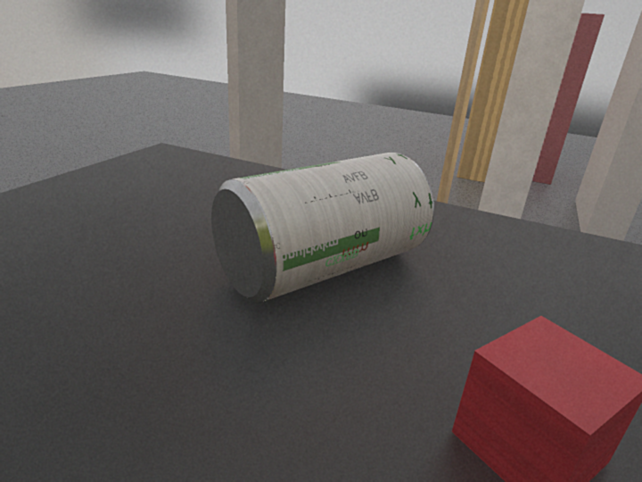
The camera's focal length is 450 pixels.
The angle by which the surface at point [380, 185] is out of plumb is 51°.
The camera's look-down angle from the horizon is 27°.
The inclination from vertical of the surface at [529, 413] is 0°.
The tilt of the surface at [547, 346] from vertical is 90°.
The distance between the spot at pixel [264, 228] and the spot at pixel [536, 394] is 129mm.
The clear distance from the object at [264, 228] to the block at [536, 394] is 94mm.
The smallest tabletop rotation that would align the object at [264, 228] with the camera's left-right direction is 37°.
